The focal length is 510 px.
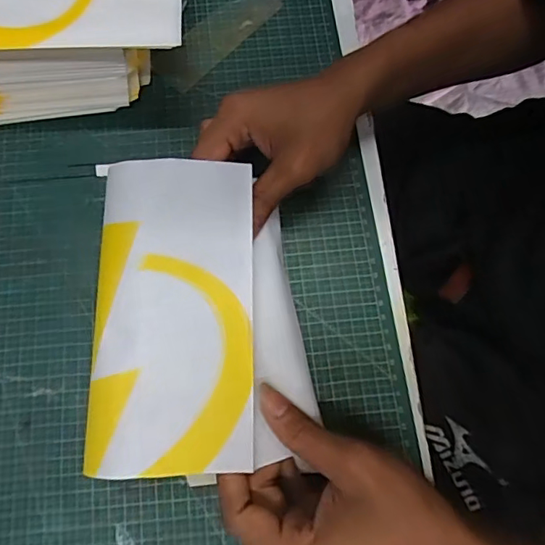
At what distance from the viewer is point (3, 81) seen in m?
0.348

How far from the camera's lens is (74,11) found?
30.7cm

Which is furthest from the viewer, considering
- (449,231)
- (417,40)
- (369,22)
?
(369,22)

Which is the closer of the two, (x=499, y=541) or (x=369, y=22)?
(x=499, y=541)

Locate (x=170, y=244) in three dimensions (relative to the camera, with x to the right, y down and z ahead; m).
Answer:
(-0.060, -0.018, 0.296)

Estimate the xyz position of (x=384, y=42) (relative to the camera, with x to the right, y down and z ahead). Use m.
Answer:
(0.077, -0.161, 0.343)

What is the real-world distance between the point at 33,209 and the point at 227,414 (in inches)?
8.37

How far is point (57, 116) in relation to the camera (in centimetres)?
38.0

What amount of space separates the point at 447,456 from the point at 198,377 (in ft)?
0.781

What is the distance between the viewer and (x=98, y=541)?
1.094 ft

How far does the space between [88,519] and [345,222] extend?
259 mm

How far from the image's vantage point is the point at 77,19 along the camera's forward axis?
11.96 inches

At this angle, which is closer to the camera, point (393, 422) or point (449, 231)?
point (393, 422)

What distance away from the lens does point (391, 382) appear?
0.368 metres

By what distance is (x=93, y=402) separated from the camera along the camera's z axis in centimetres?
28.6

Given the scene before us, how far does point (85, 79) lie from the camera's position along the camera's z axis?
362 mm

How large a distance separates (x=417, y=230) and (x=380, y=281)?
0.514ft

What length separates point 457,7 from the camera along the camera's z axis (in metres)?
0.361

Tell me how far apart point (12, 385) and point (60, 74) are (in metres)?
0.225

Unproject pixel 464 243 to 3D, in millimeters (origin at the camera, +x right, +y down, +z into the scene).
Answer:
(176, -32, 499)

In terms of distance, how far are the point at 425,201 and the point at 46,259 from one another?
354mm

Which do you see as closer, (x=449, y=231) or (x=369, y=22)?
(x=449, y=231)

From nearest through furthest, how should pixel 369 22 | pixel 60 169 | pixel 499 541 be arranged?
pixel 499 541 < pixel 60 169 < pixel 369 22
